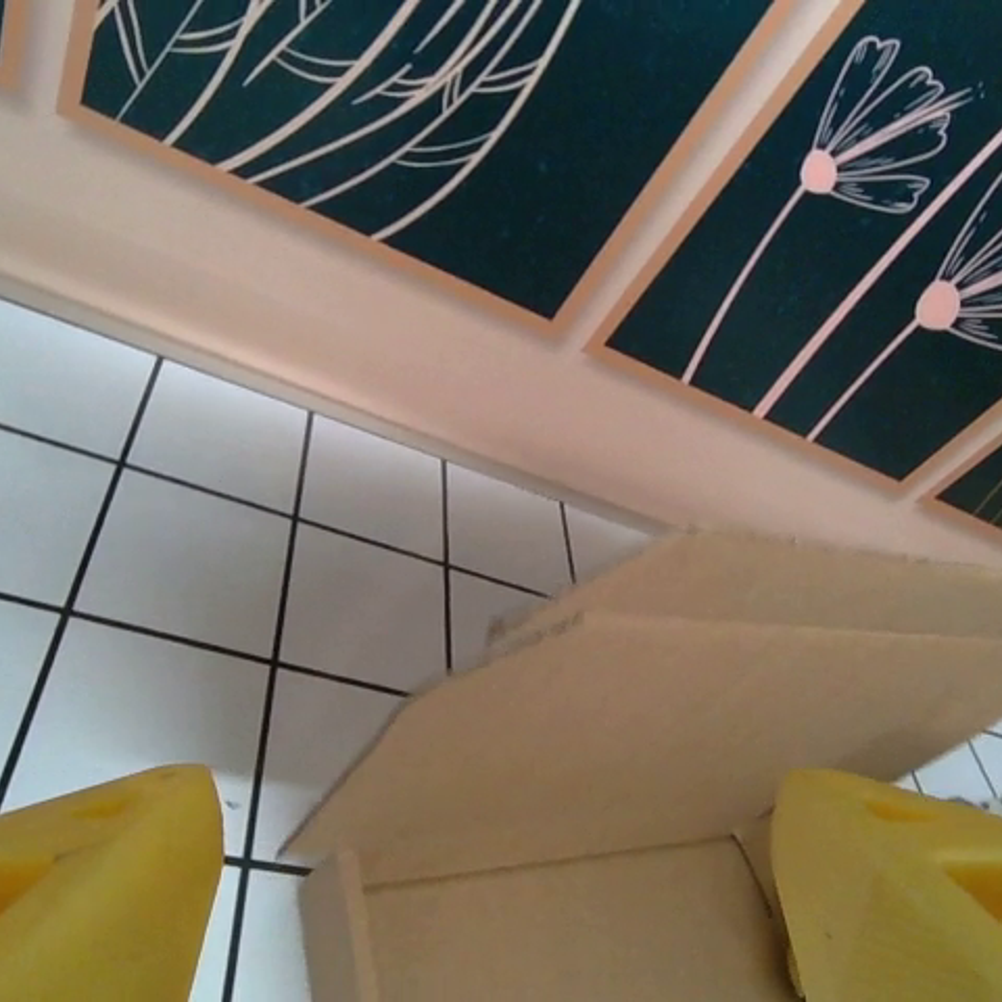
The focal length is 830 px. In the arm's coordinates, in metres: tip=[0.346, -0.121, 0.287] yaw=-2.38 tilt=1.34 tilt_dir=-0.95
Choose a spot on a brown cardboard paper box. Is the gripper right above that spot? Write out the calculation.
Brown cardboard paper box: at (527, 844)
Spot straight below the gripper: below the image
Error right in the image ≈ 0.156 m
Error up in the image ≈ 0.130 m
Image right, in the arm's axes = (cos(yaw), sin(yaw)) = (cos(-2.38), sin(-2.38)) = (-0.724, -0.690)
Image up, in the arm's axes = (-sin(yaw), cos(yaw)) = (0.690, -0.724)
Move = error right × image right + error up × image up = 0.156 × (-0.724, -0.690) + 0.130 × (0.690, -0.724) = (-0.023, -0.202) m
Goal = tip + move = (0.346, -0.121) + (-0.023, -0.202) = (0.323, -0.323) m
Distance to move = √((-0.023)² + (-0.202)²) = 0.203 m
Lined up (within 0.02 m)? 0.203 ≥ 0.02, so no
